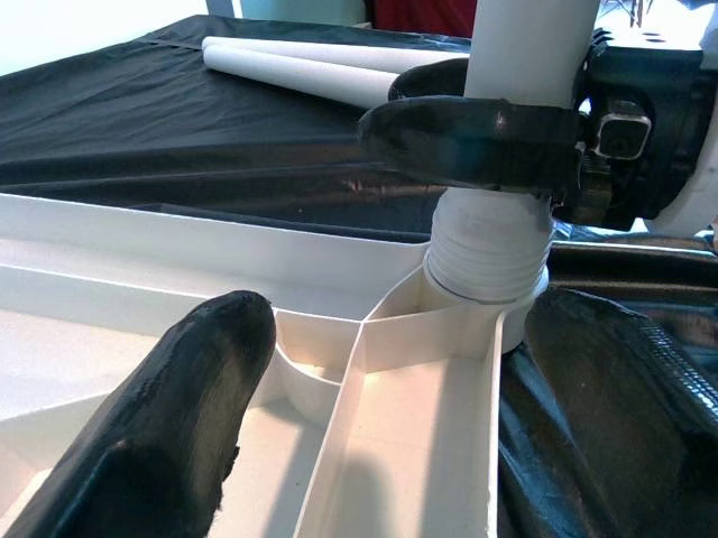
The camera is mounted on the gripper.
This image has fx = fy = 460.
From where the picture was taken, the surface at <544, 149> is about 0.132 metres away.
Ranking the surface at <582, 201> and the surface at <541, 324> by depth, the farther comes out as the surface at <582, 201>.
Out of the surface at <430, 458> and the surface at <209, 466>, closest to the camera is the surface at <209, 466>.
